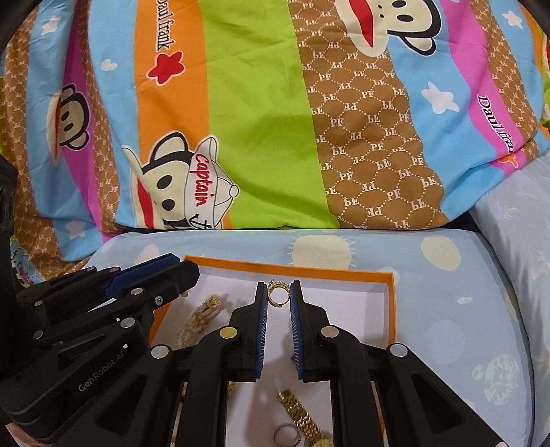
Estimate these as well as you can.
Say how far the light blue planet-print sheet at x=458, y=316 is from the gold watch at x=307, y=425. Give it in mm. Roughly is fine. Answer in a sentence. Answer: The light blue planet-print sheet at x=458, y=316 and the gold watch at x=307, y=425 are 160 mm apart.
Say how far the box at x=386, y=280 is from point x=202, y=261. Give it in mm. Roughly is fine. Answer in a sentence. Answer: The box at x=386, y=280 and point x=202, y=261 are 183 mm apart.
Say how far point x=201, y=296 is from the striped monkey-print duvet at x=260, y=118. Give it in mm. Roughly is fine. Answer in a sentence. Answer: Point x=201, y=296 and the striped monkey-print duvet at x=260, y=118 are 233 mm apart.
Say how far point x=156, y=172 is from point x=328, y=114. Give it in mm. Roughly is fine. Answer in a sentence. Answer: Point x=156, y=172 and point x=328, y=114 are 268 mm apart.
